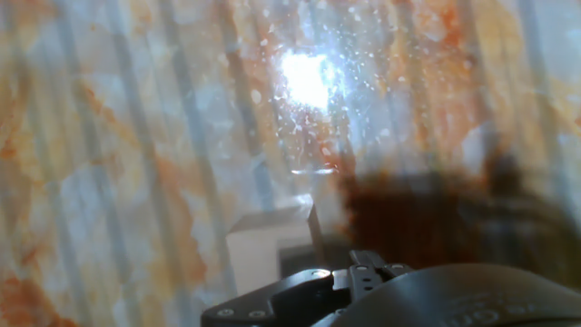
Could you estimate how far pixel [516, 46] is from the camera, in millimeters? Around 315 millimeters.
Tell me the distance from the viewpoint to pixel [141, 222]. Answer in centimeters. It's about 35.0 centimeters away.
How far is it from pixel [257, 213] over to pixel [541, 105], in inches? 9.3 inches or so.
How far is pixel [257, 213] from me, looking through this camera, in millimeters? Estimated at 336 millimeters.
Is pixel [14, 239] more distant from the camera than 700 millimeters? No
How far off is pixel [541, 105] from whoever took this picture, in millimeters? I'd estimate 316 millimeters.
